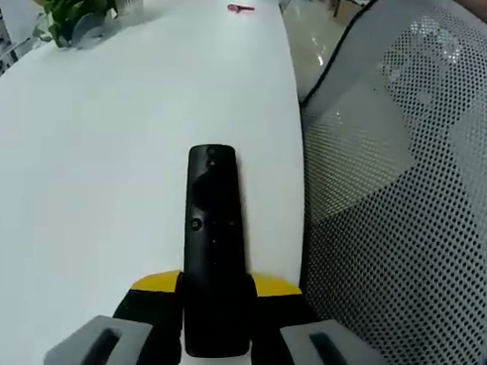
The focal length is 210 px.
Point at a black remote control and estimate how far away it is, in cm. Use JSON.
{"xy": [211, 231], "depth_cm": 12.3}
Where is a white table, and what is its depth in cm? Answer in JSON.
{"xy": [77, 172], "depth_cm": 17.3}
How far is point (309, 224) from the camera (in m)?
0.151
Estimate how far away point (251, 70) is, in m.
0.268
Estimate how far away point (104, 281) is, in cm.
11.9
